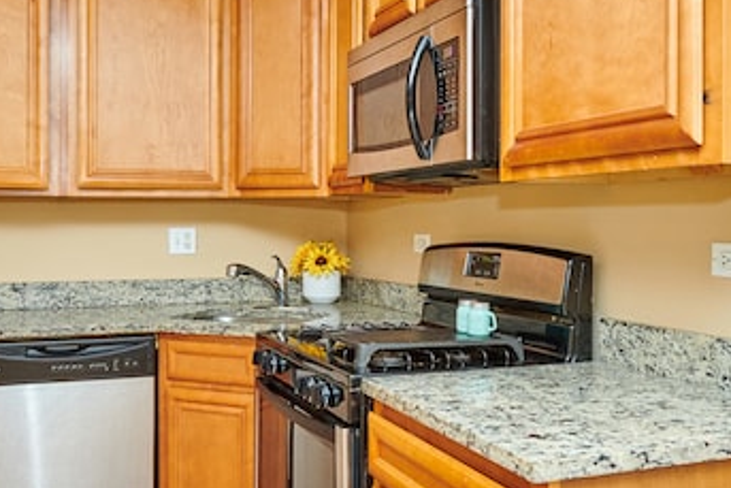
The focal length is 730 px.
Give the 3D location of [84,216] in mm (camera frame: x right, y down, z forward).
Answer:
(-1110, -109, 2772)

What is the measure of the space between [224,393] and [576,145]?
1.40m

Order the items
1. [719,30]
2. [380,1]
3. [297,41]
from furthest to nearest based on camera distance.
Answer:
[297,41]
[380,1]
[719,30]

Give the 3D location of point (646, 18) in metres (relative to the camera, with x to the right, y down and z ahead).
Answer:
(0.46, -0.38, 1.29)

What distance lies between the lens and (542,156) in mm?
1548

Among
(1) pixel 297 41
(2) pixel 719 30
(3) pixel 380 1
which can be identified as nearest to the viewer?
(2) pixel 719 30

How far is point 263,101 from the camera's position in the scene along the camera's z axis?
2592 mm

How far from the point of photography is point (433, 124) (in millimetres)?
1781

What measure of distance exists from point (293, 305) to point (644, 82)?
188cm

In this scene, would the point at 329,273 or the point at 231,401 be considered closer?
the point at 231,401

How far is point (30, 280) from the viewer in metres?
2.68

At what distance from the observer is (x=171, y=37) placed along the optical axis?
8.31ft

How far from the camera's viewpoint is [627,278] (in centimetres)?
182

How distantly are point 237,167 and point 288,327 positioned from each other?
2.15 ft

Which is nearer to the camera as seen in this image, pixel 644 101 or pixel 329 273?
pixel 644 101

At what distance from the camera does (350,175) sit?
89.6 inches

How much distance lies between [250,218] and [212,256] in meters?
0.23

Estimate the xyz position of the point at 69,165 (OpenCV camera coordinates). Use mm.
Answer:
(-1021, -272, 2410)

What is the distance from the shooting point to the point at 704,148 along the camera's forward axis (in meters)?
1.24

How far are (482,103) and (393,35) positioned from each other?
1.55 feet

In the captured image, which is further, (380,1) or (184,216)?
(184,216)

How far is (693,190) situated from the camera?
5.44 ft

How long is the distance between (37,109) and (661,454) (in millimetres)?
2079
